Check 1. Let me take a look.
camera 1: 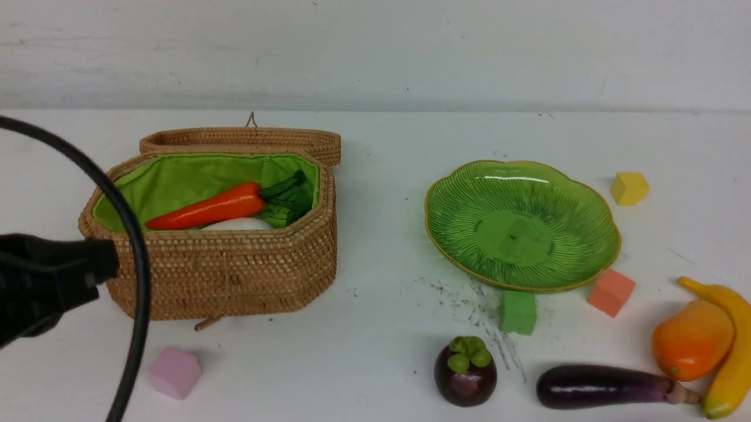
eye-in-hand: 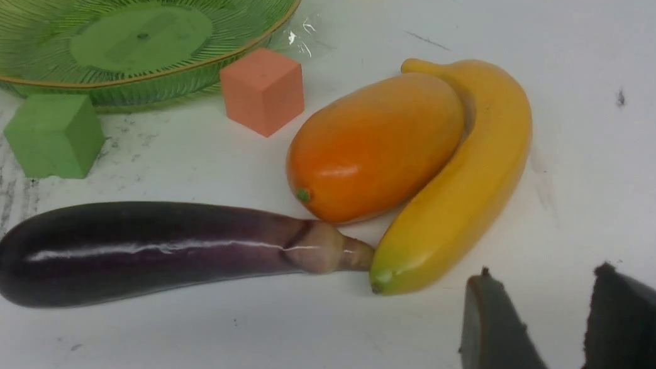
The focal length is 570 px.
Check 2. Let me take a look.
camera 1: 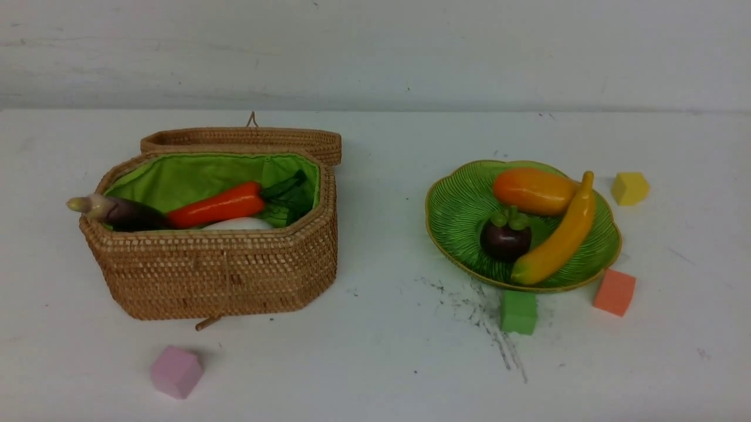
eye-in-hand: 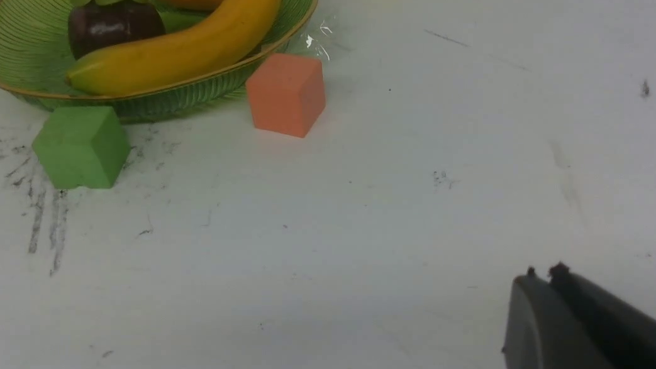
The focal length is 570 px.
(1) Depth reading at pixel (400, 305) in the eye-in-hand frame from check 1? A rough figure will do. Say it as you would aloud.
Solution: Two hundred fifty-eight millimetres
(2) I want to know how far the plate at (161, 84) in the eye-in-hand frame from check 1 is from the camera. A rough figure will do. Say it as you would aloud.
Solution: Three hundred thirty-nine millimetres
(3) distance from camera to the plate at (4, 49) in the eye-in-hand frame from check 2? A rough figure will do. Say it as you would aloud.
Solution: Four hundred fourteen millimetres
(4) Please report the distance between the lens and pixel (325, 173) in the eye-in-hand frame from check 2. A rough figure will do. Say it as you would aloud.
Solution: Three hundred twenty-six millimetres
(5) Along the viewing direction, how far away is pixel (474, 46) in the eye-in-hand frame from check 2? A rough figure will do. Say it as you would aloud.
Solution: Four hundred eleven millimetres
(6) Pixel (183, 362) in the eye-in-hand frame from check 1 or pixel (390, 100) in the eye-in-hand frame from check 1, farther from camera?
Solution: Pixel (390, 100) in the eye-in-hand frame from check 1
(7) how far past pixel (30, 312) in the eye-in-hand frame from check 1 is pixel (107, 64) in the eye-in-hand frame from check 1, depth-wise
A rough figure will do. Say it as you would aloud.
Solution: One hundred forty-four millimetres
